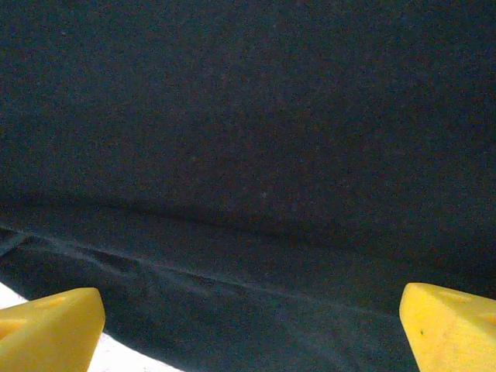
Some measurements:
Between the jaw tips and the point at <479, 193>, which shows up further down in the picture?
In the picture, the jaw tips appear further down.

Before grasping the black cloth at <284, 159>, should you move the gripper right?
Yes.

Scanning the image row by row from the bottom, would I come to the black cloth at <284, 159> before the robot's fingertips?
No.

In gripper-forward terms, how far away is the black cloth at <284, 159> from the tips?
Estimated 8.8 cm.

